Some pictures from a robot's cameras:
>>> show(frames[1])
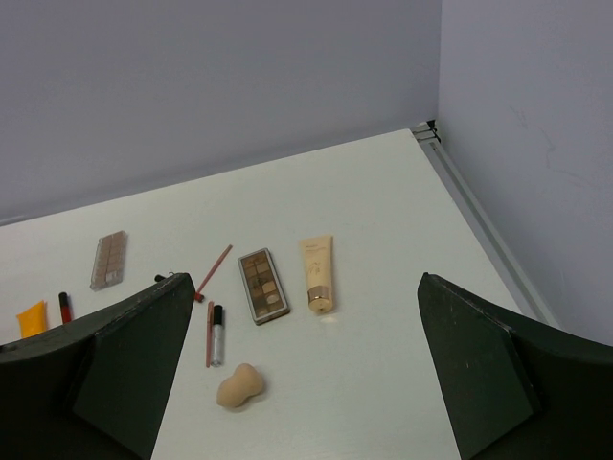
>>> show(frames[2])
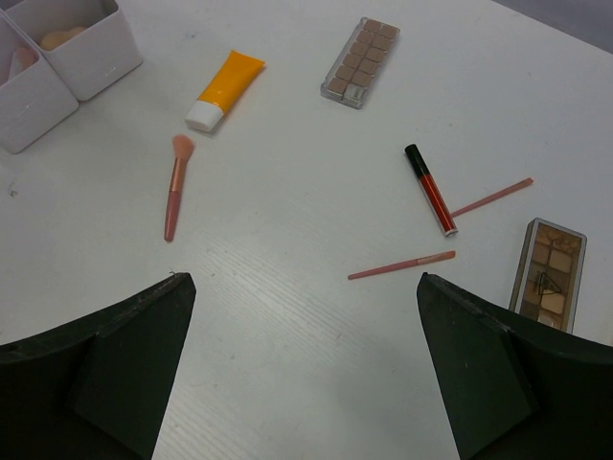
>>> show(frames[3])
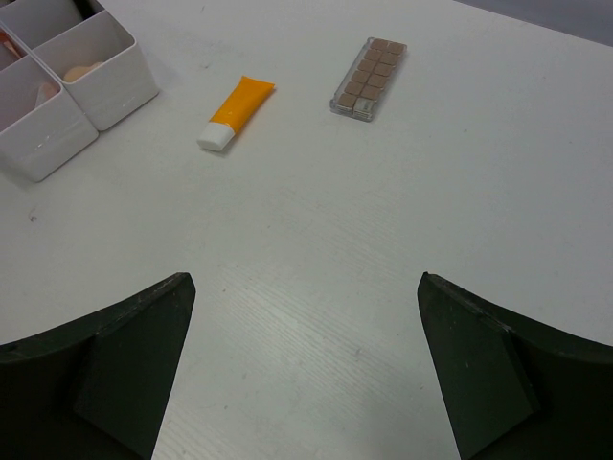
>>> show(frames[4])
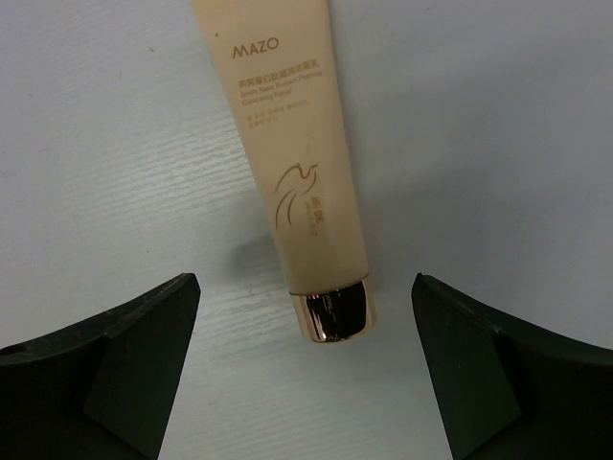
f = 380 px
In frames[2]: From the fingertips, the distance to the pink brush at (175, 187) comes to 10.7 inches.
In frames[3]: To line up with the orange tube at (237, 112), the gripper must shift left.
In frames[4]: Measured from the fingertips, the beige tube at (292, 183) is 1.5 inches away.
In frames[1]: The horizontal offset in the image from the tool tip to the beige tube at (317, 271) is 0.7 inches to the right.
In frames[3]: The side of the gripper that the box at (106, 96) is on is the left.
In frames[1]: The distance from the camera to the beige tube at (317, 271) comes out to 20.8 inches.
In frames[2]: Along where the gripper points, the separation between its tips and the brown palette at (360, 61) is 13.9 inches.
